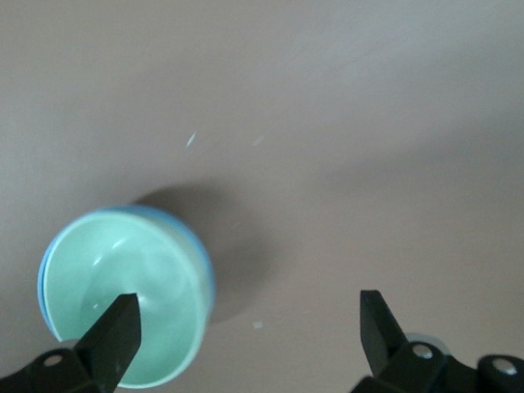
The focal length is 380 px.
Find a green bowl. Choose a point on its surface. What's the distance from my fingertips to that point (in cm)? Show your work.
Where the fingertips would meet: pixel (251, 298), depth ≈ 16.4 cm
Green bowl: pixel (134, 248), depth ≈ 29.4 cm
Ahead = object depth - fingertip depth = 29.4 - 16.4 = 13.0 cm
Right of the fingertips ≈ -10.1 cm
Down from the fingertips ≈ 0.8 cm
Total distance = √(ahead² + right² + down²) = √(13.0² + (-10.1)² + 0.8²) = 16.5 cm
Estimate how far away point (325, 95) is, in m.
0.324
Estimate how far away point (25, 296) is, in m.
0.332
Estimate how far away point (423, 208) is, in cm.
34.0
